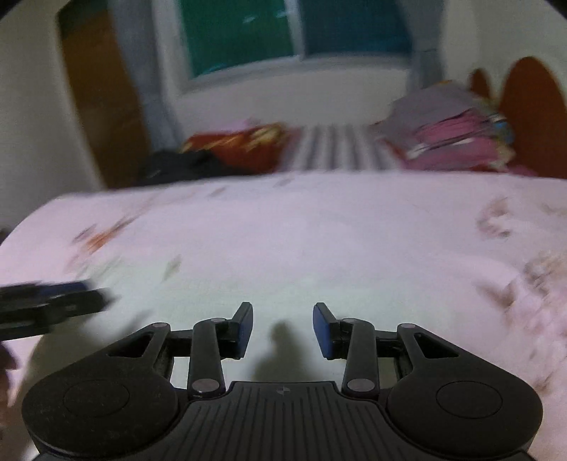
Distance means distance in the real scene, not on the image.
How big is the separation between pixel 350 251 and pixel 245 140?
1088mm

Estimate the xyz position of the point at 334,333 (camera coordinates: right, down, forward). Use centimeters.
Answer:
(2.0, 3.4, 9.5)

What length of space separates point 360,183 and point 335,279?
19.0cm

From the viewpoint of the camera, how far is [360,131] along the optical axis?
1.43 meters

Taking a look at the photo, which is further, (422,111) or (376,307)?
(422,111)

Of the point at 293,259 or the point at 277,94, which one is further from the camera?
the point at 277,94

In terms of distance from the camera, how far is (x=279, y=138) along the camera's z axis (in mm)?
1252

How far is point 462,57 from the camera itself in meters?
1.09

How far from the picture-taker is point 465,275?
217 millimetres

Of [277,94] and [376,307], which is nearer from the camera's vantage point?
[376,307]

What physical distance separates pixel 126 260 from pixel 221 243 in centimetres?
13.9

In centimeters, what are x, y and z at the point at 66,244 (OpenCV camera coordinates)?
(-41.1, 0.1, 37.0)

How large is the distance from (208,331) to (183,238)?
0.27 meters

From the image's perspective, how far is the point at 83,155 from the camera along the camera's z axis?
190.5 centimetres

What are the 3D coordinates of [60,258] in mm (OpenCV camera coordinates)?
(-397, 25, 340)

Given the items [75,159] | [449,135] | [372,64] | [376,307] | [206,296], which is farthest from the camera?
[75,159]

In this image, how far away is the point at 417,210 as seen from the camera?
0.30m

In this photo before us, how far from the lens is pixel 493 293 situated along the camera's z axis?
193mm

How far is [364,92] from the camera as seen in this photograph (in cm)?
146.8

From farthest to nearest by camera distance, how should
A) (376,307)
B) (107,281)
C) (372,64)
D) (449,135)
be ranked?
(372,64)
(449,135)
(107,281)
(376,307)

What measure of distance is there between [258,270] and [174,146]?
1.83 meters

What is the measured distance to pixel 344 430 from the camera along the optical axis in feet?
0.14

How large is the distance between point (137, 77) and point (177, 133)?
1.849 ft
